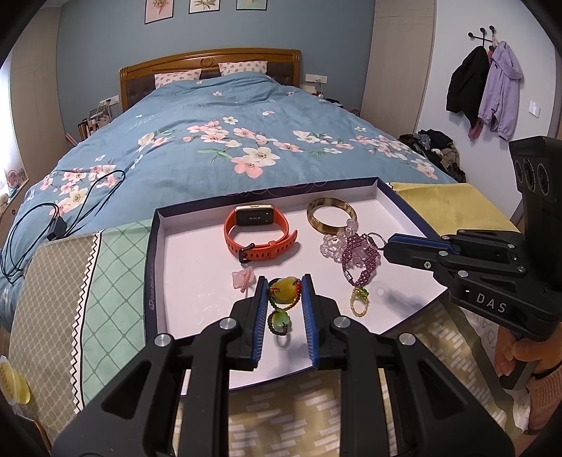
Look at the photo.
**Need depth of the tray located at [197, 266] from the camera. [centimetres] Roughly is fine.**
19 cm

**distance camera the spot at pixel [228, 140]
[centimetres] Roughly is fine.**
55 cm

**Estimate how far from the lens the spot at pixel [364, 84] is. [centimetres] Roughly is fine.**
207 cm

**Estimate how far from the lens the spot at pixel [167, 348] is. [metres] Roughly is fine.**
0.06 m

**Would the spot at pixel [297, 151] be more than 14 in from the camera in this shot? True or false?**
True

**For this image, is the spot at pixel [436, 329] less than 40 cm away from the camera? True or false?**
True

